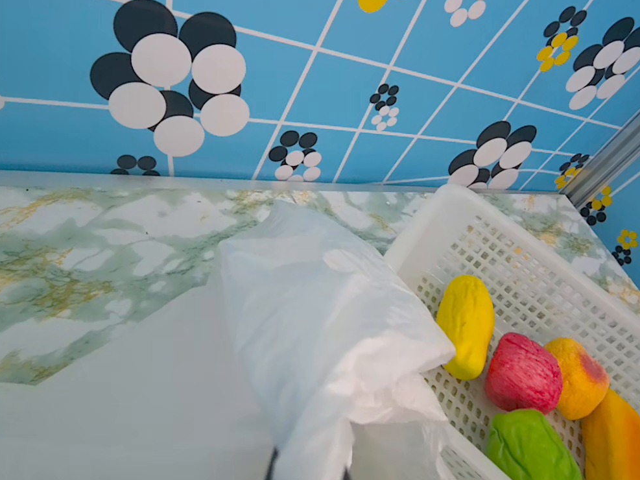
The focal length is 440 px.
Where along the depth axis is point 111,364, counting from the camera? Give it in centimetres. roughly 35.7 cm
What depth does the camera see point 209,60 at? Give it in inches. roughly 16.4 in
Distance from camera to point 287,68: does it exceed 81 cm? no
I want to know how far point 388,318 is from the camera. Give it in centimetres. roughly 12.1 cm
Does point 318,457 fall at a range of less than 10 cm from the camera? yes
